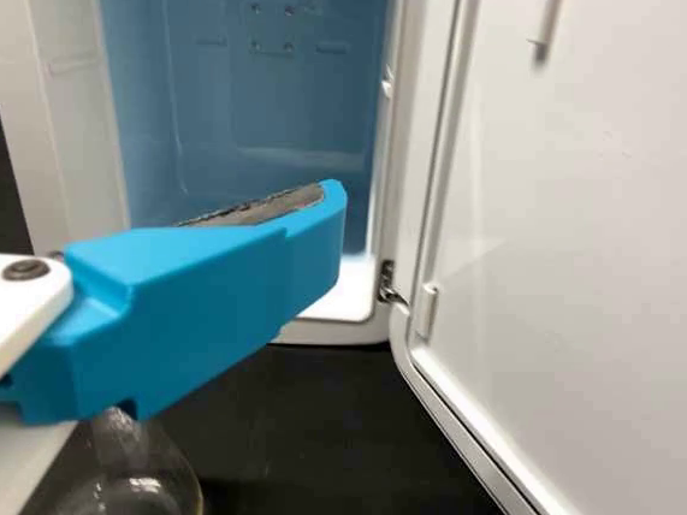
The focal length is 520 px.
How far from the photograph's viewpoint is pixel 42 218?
346mm

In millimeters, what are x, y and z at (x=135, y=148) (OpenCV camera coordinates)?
(-174, -91, 439)

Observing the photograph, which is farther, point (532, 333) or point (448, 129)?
point (448, 129)

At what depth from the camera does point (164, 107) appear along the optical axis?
1.627ft

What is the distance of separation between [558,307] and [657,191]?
0.211 ft

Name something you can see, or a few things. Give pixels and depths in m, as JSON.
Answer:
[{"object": "open door", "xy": [584, 268], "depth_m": 0.209}]

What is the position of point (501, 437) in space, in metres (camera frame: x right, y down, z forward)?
(0.080, 0.092, 0.270)

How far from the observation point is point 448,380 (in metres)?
0.308

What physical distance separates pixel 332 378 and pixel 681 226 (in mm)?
239

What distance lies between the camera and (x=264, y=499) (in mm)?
278

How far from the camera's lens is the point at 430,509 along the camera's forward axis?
0.911 feet

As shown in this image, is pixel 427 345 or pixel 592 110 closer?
pixel 592 110

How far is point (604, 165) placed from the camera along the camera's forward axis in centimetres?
19.5

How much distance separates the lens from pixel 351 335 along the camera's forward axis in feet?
1.245

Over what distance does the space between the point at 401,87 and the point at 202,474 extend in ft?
0.808

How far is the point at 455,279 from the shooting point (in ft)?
0.950

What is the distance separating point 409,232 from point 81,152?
231 mm

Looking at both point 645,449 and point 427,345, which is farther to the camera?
point 427,345
